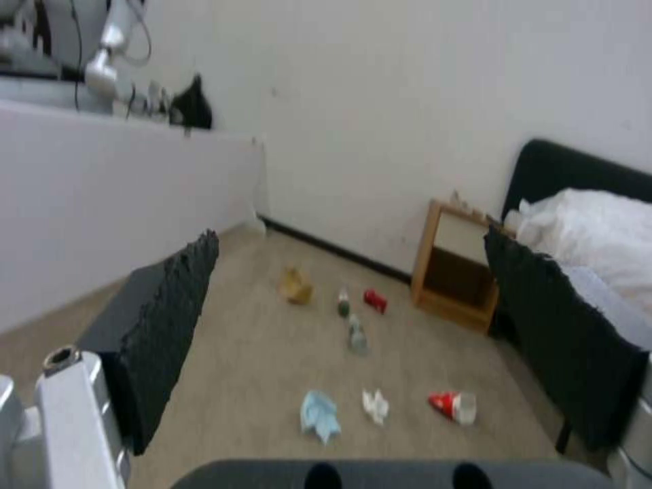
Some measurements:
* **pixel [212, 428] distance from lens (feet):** 2.5
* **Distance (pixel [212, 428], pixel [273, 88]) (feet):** 5.5
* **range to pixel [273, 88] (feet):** 6.7
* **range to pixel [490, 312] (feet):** 5.6
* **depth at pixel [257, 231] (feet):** 6.7
